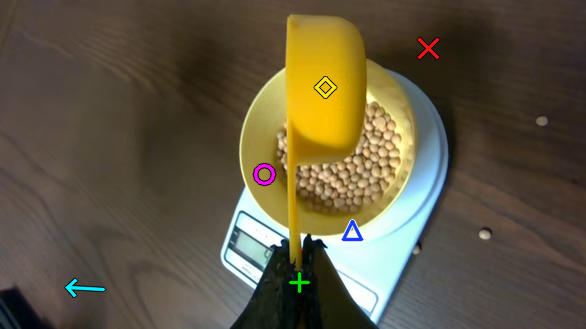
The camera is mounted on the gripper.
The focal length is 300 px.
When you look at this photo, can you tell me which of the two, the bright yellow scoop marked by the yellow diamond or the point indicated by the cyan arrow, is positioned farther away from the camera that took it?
That would be the point indicated by the cyan arrow.
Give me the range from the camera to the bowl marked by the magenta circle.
Looks like 8.7 inches.
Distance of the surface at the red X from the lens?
Around 9.7 inches.
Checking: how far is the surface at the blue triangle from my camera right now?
The surface at the blue triangle sits about 6.8 inches away.
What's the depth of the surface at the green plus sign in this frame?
2.8 inches or so.
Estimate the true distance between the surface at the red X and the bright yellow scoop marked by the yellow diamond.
Roughly 7.7 inches in a straight line.
